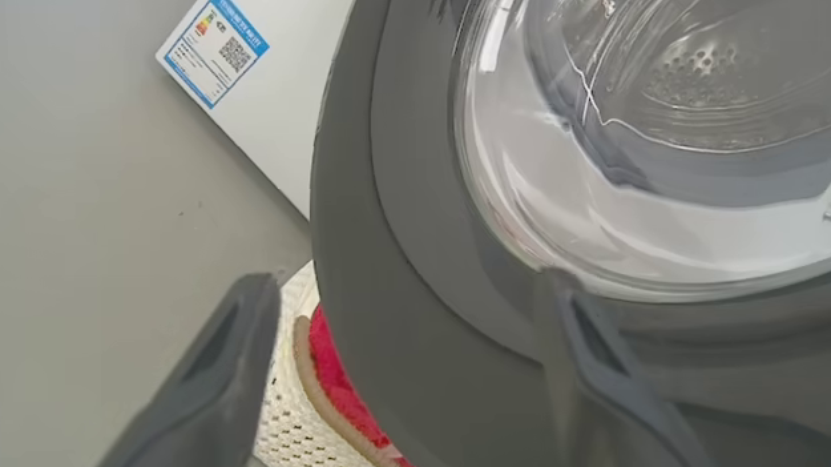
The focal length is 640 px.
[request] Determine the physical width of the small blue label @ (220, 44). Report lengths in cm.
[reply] 6.8 cm
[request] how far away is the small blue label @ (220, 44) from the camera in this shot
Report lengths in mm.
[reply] 606 mm
